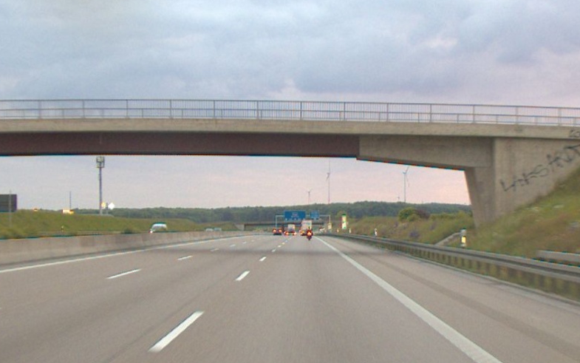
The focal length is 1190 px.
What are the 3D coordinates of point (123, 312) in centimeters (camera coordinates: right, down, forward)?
(-283, 211, 2030)

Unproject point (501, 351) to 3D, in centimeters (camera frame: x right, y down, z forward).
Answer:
(263, 201, 1467)

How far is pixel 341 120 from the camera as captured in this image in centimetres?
6637

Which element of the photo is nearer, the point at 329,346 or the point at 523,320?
the point at 329,346

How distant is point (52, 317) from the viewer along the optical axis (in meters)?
19.0

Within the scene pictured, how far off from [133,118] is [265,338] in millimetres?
51385

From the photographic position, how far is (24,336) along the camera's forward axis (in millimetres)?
15890

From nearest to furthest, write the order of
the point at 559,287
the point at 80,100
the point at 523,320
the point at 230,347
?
1. the point at 230,347
2. the point at 523,320
3. the point at 559,287
4. the point at 80,100

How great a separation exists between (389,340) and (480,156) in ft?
173

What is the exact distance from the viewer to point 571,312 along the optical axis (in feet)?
70.3

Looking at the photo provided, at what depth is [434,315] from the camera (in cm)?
2039

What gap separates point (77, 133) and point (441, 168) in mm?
21529

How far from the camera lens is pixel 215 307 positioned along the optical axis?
2172 cm

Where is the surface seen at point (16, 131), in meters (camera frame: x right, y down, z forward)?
(-15.08, -2.60, 66.60)

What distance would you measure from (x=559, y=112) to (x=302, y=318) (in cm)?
4991

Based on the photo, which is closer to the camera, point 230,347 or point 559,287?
point 230,347

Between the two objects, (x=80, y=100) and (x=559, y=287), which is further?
(x=80, y=100)

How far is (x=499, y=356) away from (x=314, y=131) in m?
52.6

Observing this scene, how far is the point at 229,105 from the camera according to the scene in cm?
6665

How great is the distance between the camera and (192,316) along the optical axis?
19.4 meters

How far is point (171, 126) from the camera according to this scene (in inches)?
2617

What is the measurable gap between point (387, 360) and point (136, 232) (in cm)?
6564

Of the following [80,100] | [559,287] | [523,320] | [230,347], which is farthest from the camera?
[80,100]
